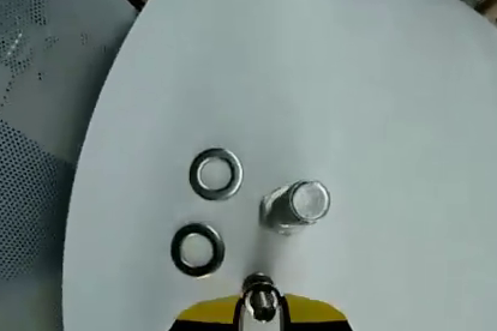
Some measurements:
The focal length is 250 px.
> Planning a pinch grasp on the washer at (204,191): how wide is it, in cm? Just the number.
3.5
